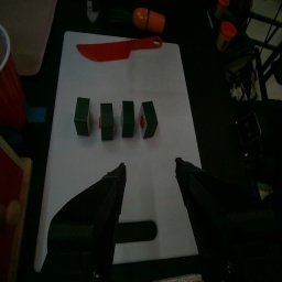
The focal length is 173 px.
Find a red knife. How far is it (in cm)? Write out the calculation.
Location: (121, 49)
Endpoints: (82, 54), (161, 46)
Span in pixels = sqrt((161 - 82)^2 + (54 - 46)^2) = 79 px
True span: about 17.4 cm
Depth = focal length * true span / span in pixels = 173 * 17.4 / 79 = 38.1 cm
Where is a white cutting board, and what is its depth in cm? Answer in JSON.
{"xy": [179, 137], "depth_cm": 32.8}
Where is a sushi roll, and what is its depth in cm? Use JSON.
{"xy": [107, 122], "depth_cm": 26.9}
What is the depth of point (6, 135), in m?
0.268
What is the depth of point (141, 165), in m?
0.295
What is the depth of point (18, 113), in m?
0.256
